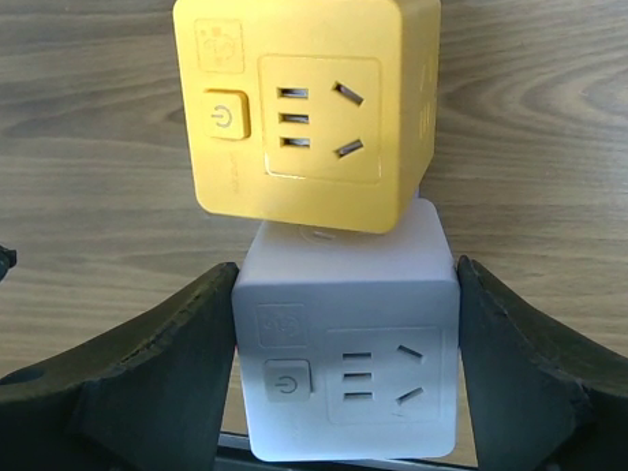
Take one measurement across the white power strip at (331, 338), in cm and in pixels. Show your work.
True span ≈ 5.7 cm
Opposite edges: (239, 349), (458, 324)
Span in pixels = √((458 - 239)² + (349 - 324)²) = 220 px
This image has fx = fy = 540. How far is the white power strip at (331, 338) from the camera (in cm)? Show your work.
Depth = focal length × true span / span in pixels = 540 × 5.7 / 220 = 14.0 cm
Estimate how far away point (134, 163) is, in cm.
25.8
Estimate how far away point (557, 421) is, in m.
0.07
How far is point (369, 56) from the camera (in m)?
0.12
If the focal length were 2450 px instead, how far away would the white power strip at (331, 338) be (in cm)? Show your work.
Depth = focal length × true span / span in pixels = 2450 × 5.7 / 220 = 63.5 cm
